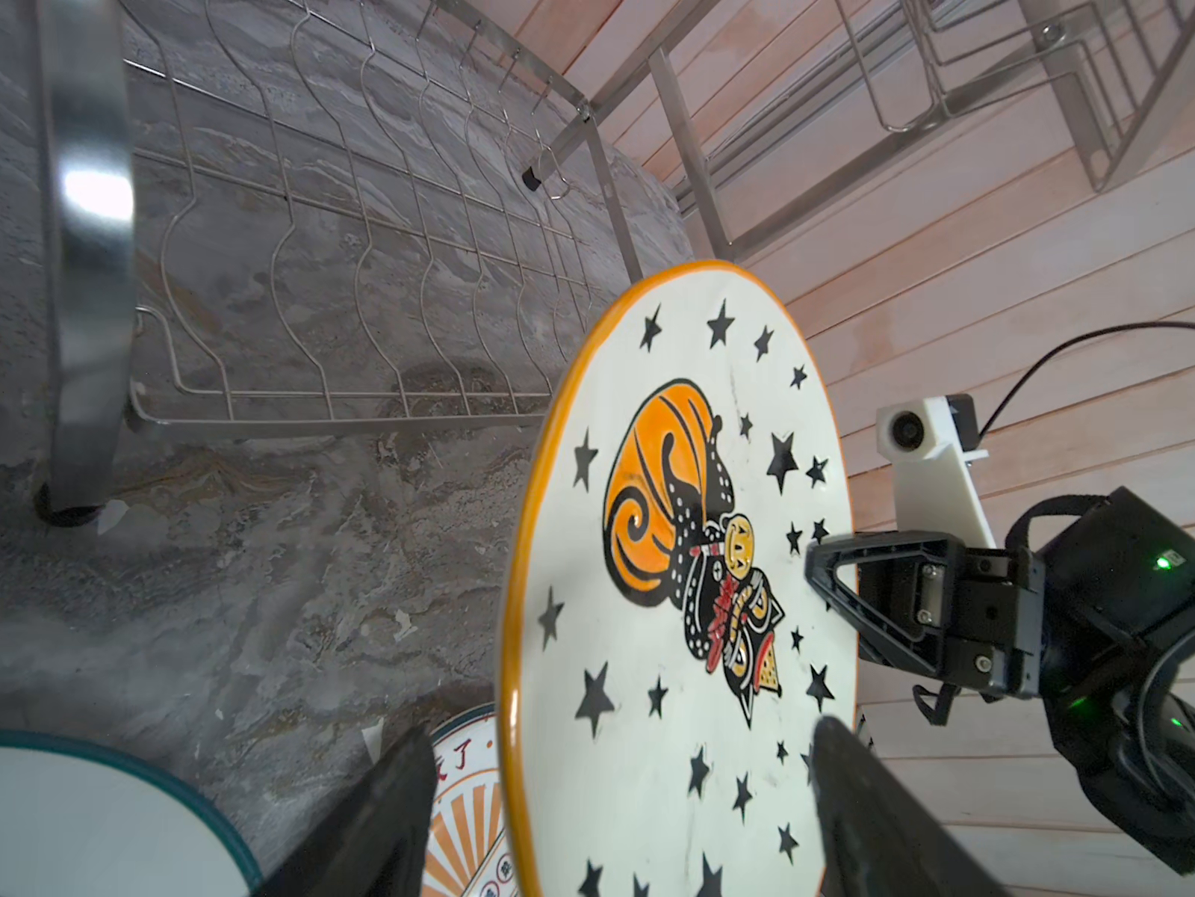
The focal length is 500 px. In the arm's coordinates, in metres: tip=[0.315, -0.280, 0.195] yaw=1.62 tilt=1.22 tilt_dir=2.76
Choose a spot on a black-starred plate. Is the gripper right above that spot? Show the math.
Black-starred plate: at (664, 558)
Going straight down, the gripper lands at: (572, 747)
Gap right in the image ≈ 0.030 m
Gap up in the image ≈ 0.046 m
Image right, in the arm's axes = (cos(yaw), sin(yaw)) = (cos(1.62), sin(1.62)) = (-0.049, 0.999)
Image up, in the arm's axes = (-sin(yaw), cos(yaw)) = (-0.999, -0.049)
Move = gap right × image right + gap up × image up = 0.030 × (-0.049, 0.999) + 0.046 × (-0.999, -0.049) = (-0.047, 0.028) m
New position = tip + move = (0.315, -0.280) + (-0.047, 0.028) = (0.268, -0.252) m
Distance to move = √((-0.047)² + 0.028²) = 0.055 m
Lined up (within 0.02 m)? 0.055 ≥ 0.02, so no
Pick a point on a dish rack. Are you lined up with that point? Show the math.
Dish rack: at (355, 275)
Going straight down, the gripper lands at: (572, 747)
Gap right in the image ≈ -0.038 m
Gap up in the image ≈ 0.221 m
Image right, in the arm's axes = (cos(yaw), sin(yaw)) = (cos(1.62), sin(1.62)) = (-0.049, 0.999)
Image up, in the arm's axes = (-sin(yaw), cos(yaw)) = (-0.999, -0.049)
Move = gap right × image right + gap up × image up = -0.038 × (-0.049, 0.999) + 0.221 × (-0.999, -0.049) = (-0.219, -0.049) m
New position = tip + move = (0.315, -0.280) + (-0.219, -0.049) = (0.096, -0.329) m
Distance to move = √((-0.219)² + (-0.049)²) = 0.224 m
Lined up (within 0.02 m)? 0.224 ≥ 0.02, so no
